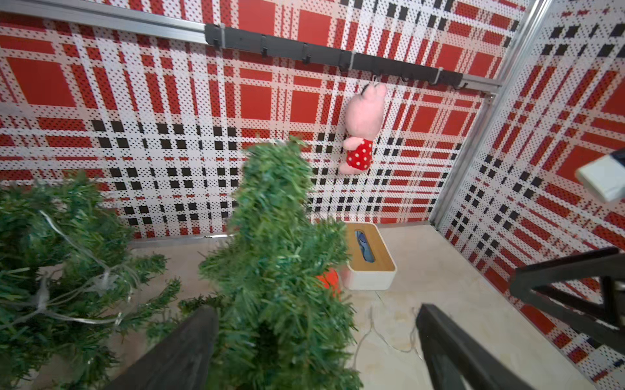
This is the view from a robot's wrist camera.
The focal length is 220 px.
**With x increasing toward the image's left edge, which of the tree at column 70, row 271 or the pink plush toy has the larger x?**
The tree.

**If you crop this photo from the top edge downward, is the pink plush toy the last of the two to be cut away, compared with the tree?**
No.

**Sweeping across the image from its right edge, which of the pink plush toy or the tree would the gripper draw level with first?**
The pink plush toy.

